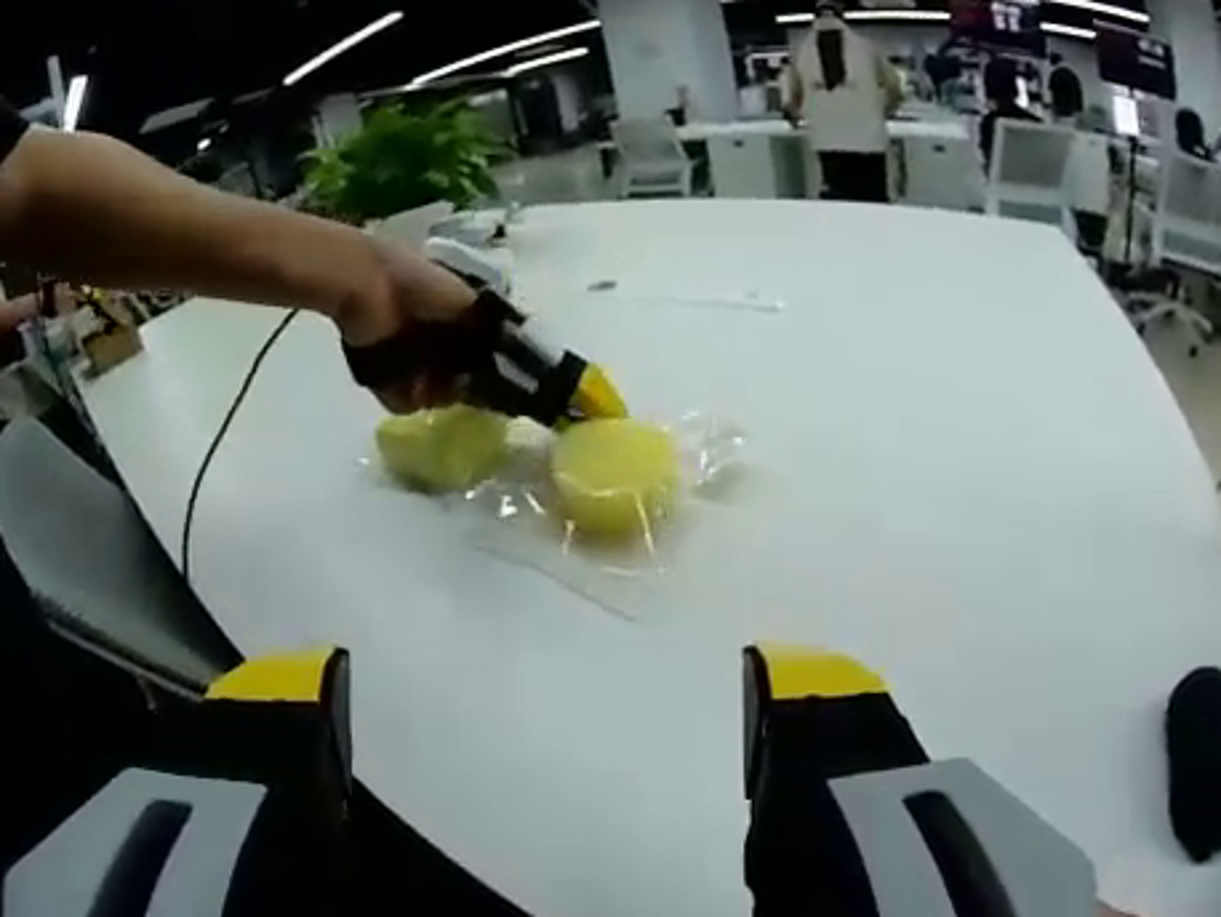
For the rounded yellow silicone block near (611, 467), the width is seven centimetres.
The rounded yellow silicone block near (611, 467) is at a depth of thirty-three centimetres.
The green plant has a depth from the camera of eighty-nine centimetres.
